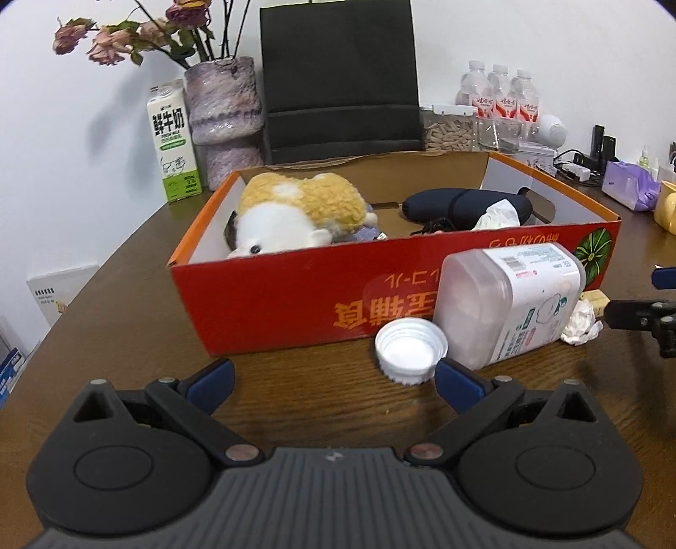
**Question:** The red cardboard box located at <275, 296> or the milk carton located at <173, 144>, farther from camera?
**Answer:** The milk carton.

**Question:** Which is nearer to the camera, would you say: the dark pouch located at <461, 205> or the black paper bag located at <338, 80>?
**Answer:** The dark pouch.

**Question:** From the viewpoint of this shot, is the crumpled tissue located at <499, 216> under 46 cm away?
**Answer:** Yes.

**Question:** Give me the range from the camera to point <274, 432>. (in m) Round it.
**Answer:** 0.15 m.

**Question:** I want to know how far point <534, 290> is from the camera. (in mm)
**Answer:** 133 mm.

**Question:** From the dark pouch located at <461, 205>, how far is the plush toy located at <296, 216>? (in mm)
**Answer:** 177 mm.

